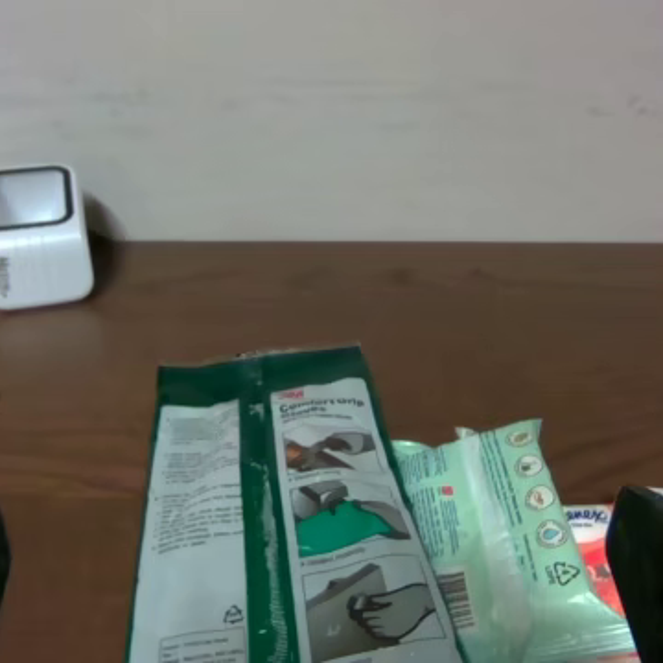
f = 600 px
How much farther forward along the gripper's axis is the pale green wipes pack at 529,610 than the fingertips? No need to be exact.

0.09 metres

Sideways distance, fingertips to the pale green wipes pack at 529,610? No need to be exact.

Right 0.09 metres

